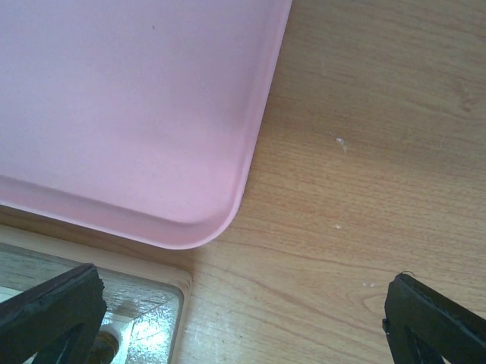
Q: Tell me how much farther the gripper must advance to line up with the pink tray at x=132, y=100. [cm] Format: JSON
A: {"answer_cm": 9.4}
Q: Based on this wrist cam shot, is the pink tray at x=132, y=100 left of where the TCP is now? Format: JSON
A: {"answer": true}
